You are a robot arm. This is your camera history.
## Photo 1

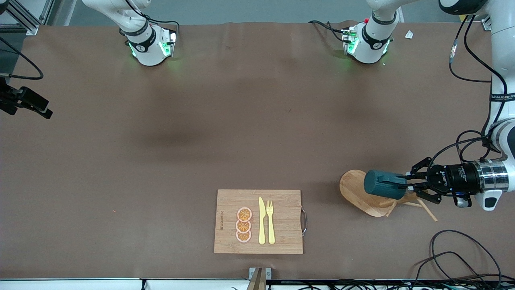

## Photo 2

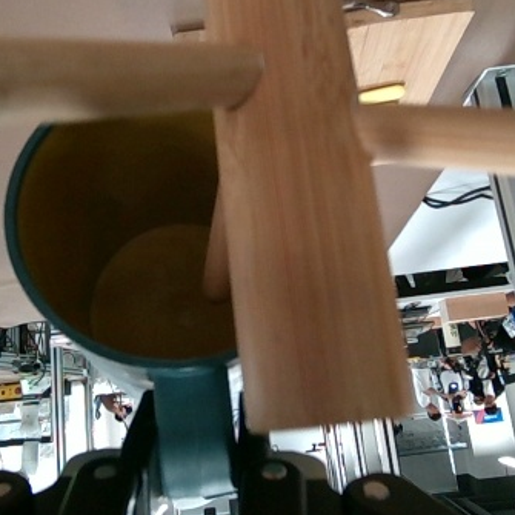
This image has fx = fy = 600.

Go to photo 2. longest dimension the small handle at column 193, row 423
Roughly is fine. 1 inch
